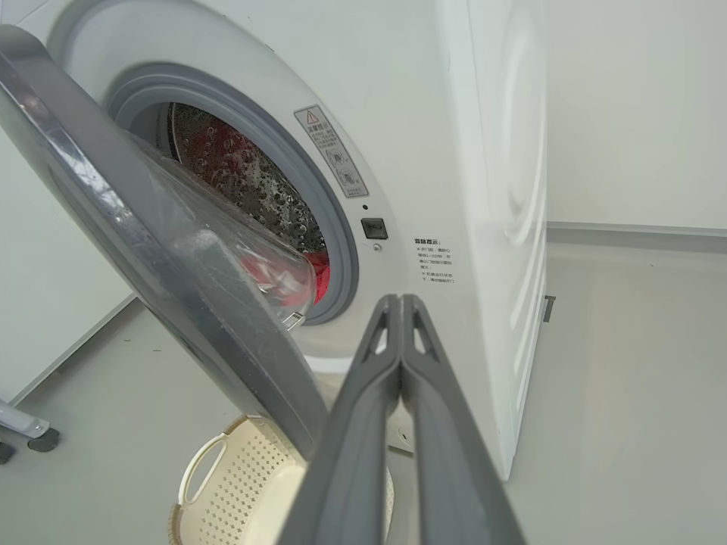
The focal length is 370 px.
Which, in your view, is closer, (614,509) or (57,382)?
(614,509)

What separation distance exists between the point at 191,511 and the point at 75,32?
1.852 feet

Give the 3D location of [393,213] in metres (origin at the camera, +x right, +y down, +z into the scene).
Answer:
(0.024, -0.048, 0.305)

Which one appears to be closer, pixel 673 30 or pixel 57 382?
pixel 673 30

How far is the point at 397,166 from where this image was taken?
276 mm

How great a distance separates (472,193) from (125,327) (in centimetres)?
131.4

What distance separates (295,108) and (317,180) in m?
0.06

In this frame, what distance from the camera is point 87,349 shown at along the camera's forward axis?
1195 mm

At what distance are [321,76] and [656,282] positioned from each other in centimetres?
84.1

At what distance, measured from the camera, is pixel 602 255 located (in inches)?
34.66

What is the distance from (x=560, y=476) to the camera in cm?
50.6

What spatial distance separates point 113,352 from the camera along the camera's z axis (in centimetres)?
113.5

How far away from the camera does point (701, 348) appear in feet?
1.97

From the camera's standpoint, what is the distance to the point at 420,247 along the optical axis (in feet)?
1.03

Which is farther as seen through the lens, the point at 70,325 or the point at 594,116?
the point at 70,325

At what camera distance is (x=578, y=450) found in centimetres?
52.7

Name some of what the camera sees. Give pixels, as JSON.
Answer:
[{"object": "washing machine door", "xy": [151, 249]}]

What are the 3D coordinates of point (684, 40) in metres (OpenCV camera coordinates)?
(0.547, -0.397, 0.611)
